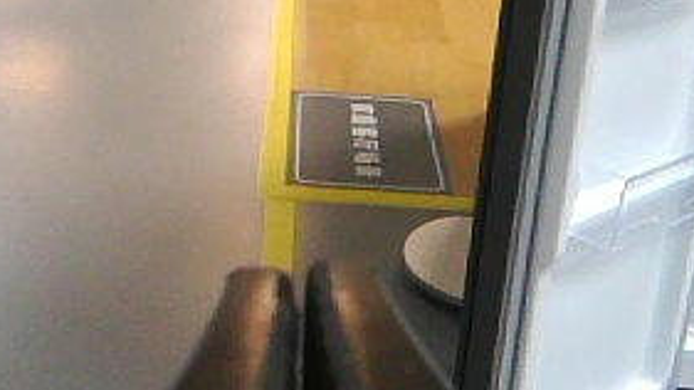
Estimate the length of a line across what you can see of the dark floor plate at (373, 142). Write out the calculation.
Physical size: about 29.1 cm
Edges: (290, 138), (440, 147)
Size in the image = sqrt((440 - 290)^2 + (147 - 138)^2) = 150 px
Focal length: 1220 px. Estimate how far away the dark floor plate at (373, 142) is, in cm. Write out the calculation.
Depth = focal length * physical size / size in the image = 1220 * 29.1 / 150 = 236.7 cm
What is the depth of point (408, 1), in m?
3.22
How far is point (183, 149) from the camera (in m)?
2.28
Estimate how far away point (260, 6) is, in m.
3.08
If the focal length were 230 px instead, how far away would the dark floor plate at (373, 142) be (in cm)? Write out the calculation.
Depth = focal length * physical size / size in the image = 230 * 29.1 / 150 = 44.6 cm
